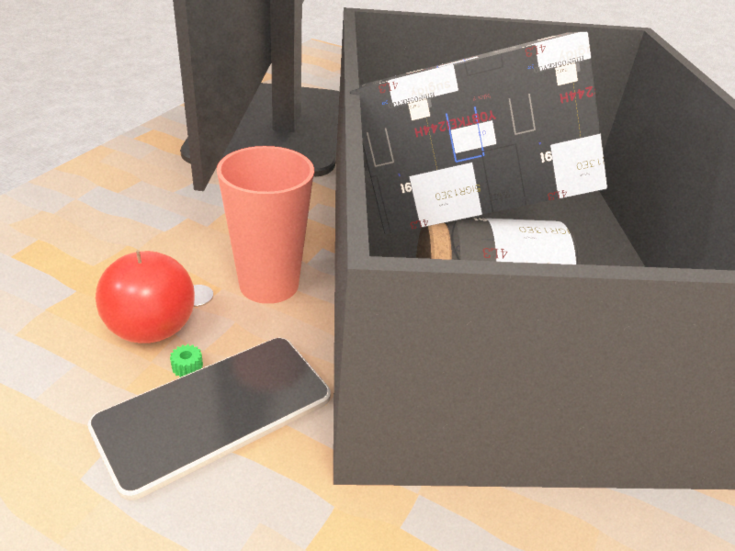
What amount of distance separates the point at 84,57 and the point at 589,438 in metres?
2.60

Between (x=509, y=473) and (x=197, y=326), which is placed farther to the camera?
(x=197, y=326)

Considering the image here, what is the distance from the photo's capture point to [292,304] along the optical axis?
523 millimetres

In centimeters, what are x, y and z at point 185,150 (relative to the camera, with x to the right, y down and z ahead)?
(-19.8, -13.6, 69.1)

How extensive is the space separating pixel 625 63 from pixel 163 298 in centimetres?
49.7

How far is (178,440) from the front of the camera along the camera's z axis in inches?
15.84

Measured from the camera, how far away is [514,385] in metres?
0.34

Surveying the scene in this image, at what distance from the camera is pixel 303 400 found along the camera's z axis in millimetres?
435

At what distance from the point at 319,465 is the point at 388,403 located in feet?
0.28

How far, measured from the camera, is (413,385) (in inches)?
13.39

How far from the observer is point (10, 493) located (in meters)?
0.38

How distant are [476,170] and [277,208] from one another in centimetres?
14.4

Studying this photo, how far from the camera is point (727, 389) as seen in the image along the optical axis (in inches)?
13.83

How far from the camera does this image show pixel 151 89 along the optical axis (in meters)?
2.28

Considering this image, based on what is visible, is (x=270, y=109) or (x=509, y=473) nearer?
(x=509, y=473)

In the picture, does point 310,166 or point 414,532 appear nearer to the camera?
point 414,532

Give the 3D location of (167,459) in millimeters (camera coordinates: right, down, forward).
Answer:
(-122, 113, 391)
